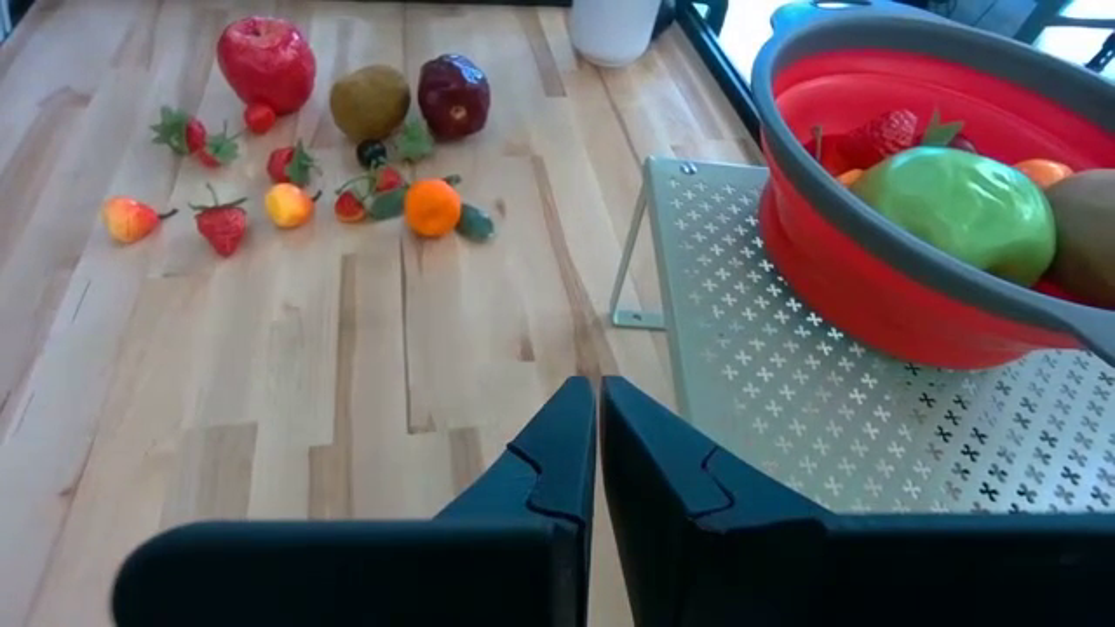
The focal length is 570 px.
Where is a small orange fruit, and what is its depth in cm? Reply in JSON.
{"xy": [431, 202], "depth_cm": 42.3}
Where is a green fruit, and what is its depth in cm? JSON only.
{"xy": [946, 192], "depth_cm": 21.2}
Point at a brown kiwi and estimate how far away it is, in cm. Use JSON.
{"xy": [1082, 197], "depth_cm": 22.0}
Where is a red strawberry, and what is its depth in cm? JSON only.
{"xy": [884, 136], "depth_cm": 27.6}
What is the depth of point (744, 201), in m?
0.308
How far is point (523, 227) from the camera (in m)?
0.467
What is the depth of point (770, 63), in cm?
23.9
